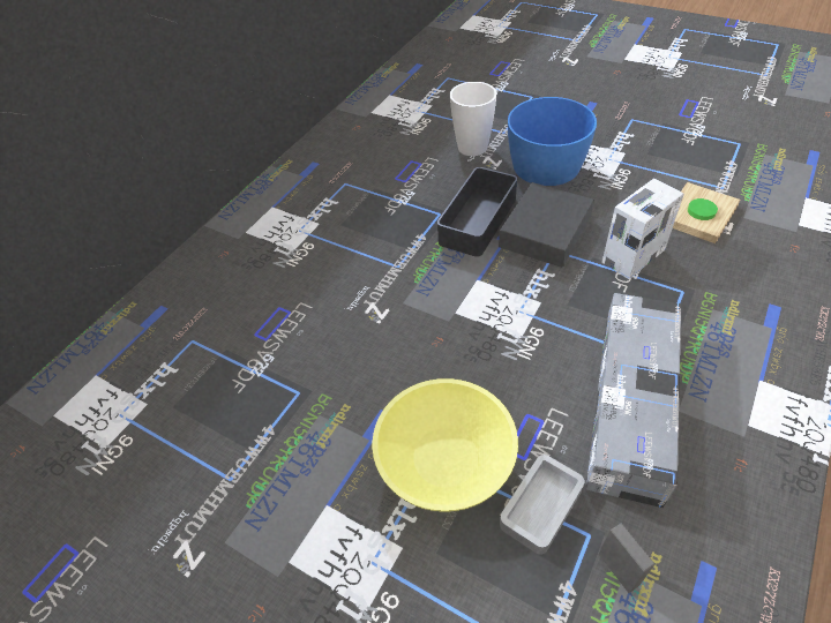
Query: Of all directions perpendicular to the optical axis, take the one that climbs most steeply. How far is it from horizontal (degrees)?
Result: ~40°.
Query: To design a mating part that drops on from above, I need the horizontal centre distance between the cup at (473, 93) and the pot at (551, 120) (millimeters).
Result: ~110mm.
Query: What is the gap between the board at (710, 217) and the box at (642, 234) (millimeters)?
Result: ~36mm.
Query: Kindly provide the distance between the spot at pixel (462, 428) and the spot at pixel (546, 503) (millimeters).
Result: ~100mm.
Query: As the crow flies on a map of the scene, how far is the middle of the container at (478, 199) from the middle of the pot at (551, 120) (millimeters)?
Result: ~146mm.
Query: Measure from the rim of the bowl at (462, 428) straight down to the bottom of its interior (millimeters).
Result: ~33mm.
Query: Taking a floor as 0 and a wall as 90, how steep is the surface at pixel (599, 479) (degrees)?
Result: ~90°.
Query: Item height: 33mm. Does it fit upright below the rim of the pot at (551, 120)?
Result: Yes.
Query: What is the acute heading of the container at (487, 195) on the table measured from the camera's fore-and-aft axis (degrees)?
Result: ~32°.
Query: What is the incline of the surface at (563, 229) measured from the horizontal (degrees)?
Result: ~0°.
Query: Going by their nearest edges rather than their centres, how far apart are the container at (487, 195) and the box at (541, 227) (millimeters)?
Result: ~13mm.
